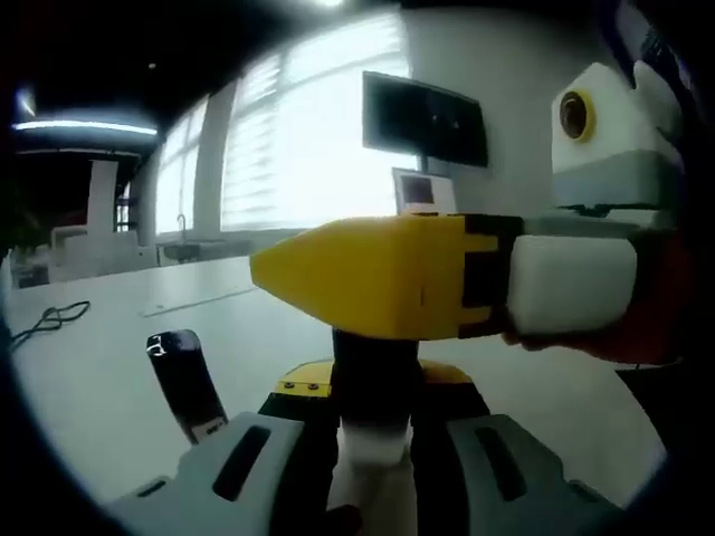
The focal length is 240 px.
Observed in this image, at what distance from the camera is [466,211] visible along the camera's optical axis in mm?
1112

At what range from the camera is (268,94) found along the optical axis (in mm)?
1631

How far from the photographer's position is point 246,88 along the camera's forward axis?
1.755m

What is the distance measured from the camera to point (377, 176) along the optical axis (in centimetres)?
131.8

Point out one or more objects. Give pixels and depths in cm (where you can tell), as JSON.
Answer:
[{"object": "dark cap", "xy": [375, 374], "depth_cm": 8.0}, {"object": "cosmetic bottle", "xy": [371, 452], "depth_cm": 9.0}, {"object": "white table", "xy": [101, 380]}]

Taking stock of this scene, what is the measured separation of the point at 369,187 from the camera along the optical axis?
134.0 cm

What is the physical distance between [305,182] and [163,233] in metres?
2.764

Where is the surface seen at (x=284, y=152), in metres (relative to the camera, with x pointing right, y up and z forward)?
(-0.607, 0.783, 1.566)

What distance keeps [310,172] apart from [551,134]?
1.530m

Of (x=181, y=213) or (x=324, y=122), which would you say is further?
(x=181, y=213)

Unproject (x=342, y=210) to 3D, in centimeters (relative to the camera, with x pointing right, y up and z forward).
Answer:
(-14.2, 28.6, 141.6)

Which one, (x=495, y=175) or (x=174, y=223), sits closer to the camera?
(x=495, y=175)

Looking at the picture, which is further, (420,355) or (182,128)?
(182,128)

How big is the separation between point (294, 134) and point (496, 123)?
1.363 metres

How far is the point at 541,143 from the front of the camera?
2.935 feet

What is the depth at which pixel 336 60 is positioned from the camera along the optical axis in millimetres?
1367

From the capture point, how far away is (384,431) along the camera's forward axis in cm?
8.3

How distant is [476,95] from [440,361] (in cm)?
142.8
